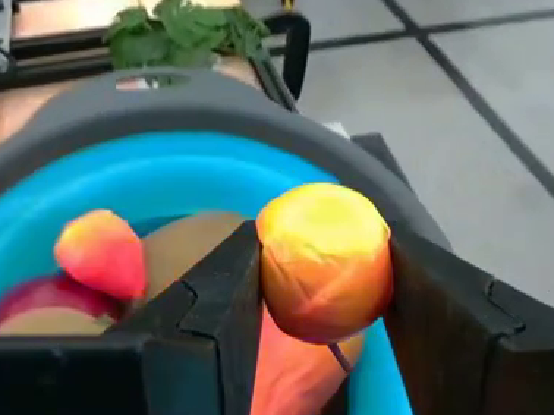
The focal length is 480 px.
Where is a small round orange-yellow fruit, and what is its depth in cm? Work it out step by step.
Pixel: (324, 233)
Edges: (319, 184), (332, 342)
Span in the image = sqrt((332 - 319)^2 + (342 - 184)^2) = 159 px
Real span: about 3.0 cm
Depth = focal length * real span / span in the image = 480 * 3.0 / 159 = 9.1 cm
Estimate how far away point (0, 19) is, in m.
0.594
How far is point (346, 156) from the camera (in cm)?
20.1
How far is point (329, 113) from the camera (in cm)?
182.8
